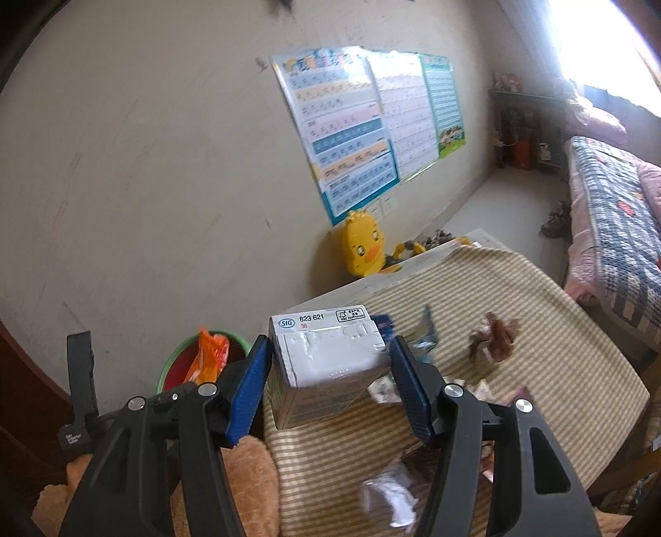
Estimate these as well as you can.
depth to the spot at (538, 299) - 33.1 centimeters.
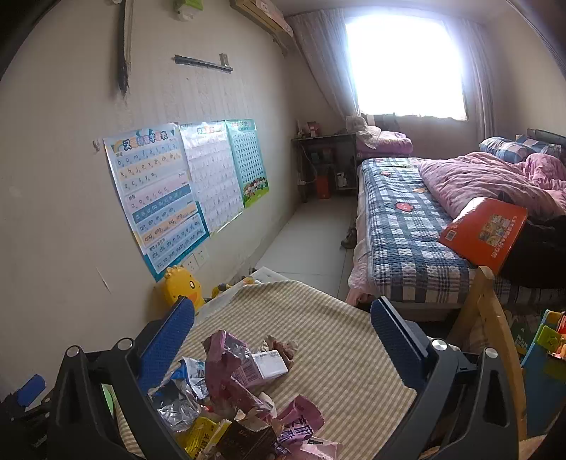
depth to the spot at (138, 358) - 5.9 centimeters.
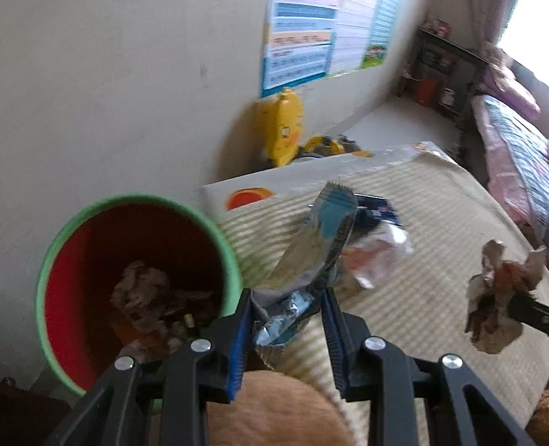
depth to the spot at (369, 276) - 24.9 centimeters.
